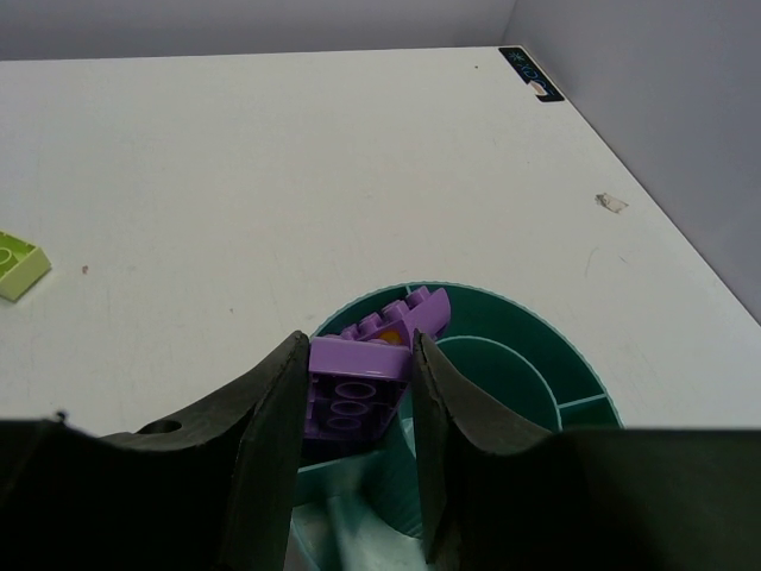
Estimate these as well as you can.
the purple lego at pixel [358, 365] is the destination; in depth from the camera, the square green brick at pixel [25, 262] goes closer
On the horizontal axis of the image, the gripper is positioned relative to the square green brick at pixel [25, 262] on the right.
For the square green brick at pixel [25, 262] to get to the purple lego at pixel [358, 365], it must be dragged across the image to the right.
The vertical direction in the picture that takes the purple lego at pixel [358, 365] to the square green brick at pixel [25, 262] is up.
